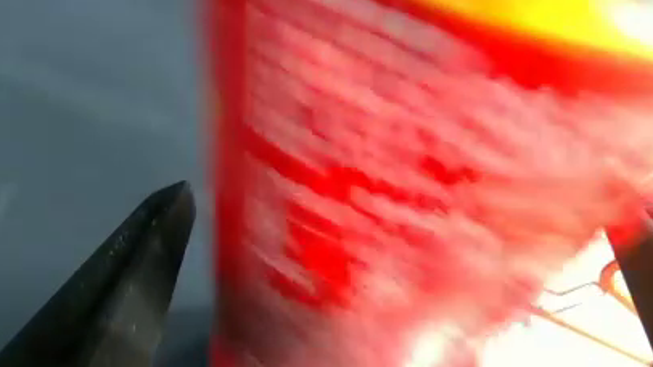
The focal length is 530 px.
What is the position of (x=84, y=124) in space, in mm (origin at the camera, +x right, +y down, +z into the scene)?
(-101, -24, 228)

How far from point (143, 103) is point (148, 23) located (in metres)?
0.06

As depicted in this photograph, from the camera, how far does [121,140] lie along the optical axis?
0.746 ft

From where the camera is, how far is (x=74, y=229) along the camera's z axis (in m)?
0.20

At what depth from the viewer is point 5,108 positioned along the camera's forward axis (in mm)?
225

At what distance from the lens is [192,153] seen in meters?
0.23

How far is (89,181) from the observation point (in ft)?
0.69

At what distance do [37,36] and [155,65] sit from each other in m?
0.05

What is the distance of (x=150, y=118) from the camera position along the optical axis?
0.24 meters

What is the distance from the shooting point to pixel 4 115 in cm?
22.4

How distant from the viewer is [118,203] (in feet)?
0.68

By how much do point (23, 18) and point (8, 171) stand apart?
9.0 cm

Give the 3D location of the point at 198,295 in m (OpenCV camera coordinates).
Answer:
(-0.046, 0.041, 0.190)

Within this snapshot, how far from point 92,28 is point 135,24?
2.0cm

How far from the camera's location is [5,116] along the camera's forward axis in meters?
0.22

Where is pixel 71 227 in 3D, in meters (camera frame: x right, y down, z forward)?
(-0.093, 0.017, 0.197)
